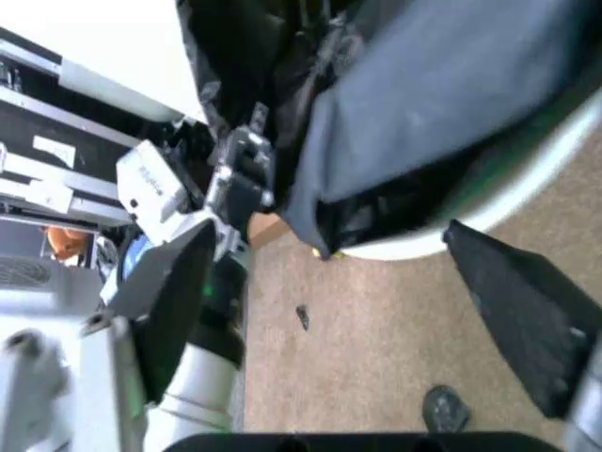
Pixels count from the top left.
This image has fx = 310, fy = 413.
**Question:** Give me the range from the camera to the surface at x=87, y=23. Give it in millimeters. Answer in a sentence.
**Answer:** The depth is 571 mm.

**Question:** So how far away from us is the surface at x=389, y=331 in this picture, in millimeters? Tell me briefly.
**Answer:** 498 mm.

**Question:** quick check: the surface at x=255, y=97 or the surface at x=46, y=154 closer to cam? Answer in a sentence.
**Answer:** The closer one is the surface at x=255, y=97.

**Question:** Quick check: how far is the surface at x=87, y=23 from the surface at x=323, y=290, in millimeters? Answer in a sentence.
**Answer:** It comes to 598 mm.

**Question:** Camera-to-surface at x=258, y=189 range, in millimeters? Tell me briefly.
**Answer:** 214 mm, roughly.

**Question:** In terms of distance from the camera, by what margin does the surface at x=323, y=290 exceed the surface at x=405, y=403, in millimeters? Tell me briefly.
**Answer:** 169 mm.

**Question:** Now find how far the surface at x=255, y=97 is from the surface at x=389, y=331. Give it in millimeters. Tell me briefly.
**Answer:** About 369 mm.

